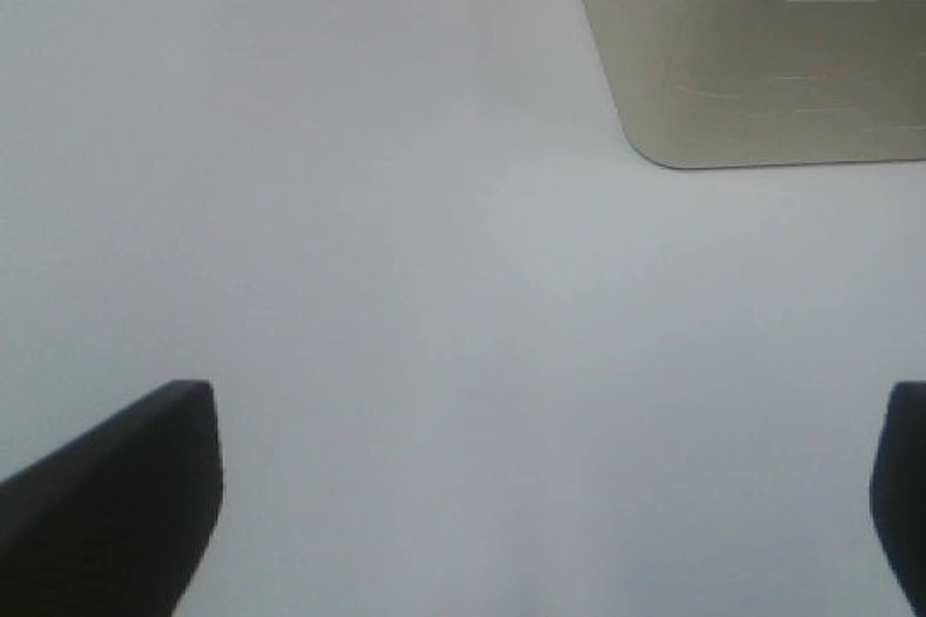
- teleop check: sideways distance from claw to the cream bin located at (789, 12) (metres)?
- 0.120 metres right
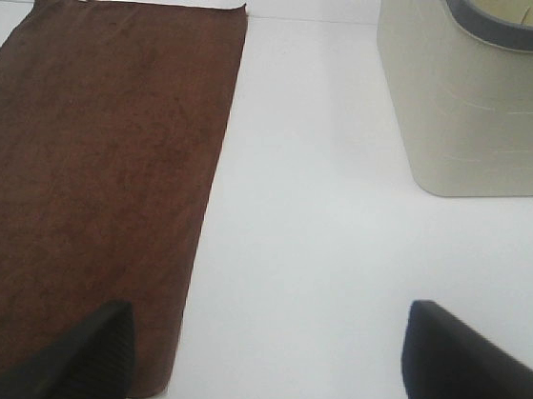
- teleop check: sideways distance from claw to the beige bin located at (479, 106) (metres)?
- 0.183 metres right
